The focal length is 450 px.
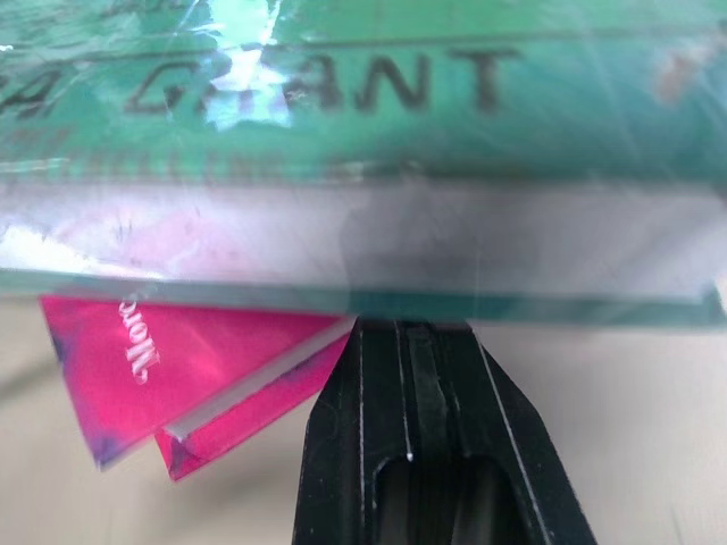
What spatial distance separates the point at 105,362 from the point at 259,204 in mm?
63

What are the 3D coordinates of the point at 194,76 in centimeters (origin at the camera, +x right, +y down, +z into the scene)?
(-2.9, -3.5, 8.0)

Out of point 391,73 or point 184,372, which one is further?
point 184,372

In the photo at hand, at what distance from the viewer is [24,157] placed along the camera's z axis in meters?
0.078

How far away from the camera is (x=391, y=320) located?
74mm

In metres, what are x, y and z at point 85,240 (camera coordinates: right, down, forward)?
(-0.050, -0.006, 0.081)

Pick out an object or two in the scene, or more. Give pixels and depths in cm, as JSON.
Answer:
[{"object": "pink book", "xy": [170, 374], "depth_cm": 9.7}]

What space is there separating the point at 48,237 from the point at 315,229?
0.056 meters

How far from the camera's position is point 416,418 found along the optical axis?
6.1 cm

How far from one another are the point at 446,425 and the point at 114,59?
0.092m

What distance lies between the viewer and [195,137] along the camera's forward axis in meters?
0.072

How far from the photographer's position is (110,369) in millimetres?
101

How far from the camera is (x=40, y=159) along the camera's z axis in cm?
7.5

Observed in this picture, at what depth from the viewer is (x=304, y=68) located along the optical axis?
0.074 m

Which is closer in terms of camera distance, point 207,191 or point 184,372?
point 207,191

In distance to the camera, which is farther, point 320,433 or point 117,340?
point 117,340

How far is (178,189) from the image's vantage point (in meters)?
0.069

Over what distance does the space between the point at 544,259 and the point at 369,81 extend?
0.038 meters
